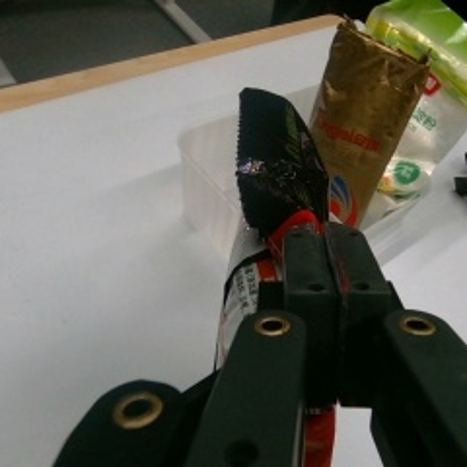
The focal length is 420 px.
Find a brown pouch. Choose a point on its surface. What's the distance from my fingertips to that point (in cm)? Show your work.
Where the fingertips would meet: at (314, 262), depth ≈ 11.4 cm
Brown pouch: at (374, 80), depth ≈ 33.6 cm
Forward = object depth - fingertip depth = 33.6 - 11.4 = 22.2 cm
Right of the fingertips ≈ 6.7 cm
Down from the fingertips ≈ -13.0 cm
Distance = √(forward² + right² + down²) = √(22.2² + 6.7² + (-13.0)²) = 26.6 cm
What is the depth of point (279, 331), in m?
0.07
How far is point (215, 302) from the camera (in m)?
0.35
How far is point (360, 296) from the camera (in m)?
0.08
